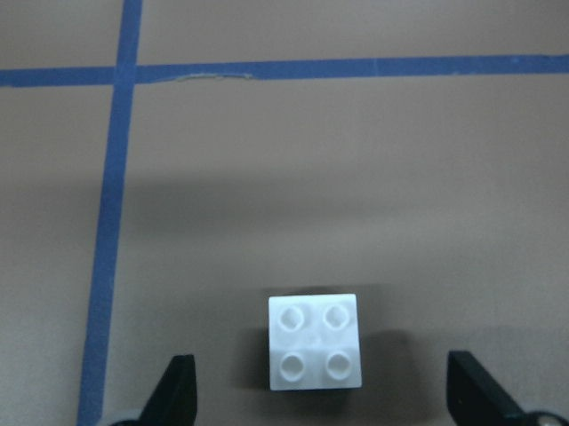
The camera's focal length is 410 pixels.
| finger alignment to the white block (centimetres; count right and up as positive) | -0.3, 1.7 |
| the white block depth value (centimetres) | 14.9 |
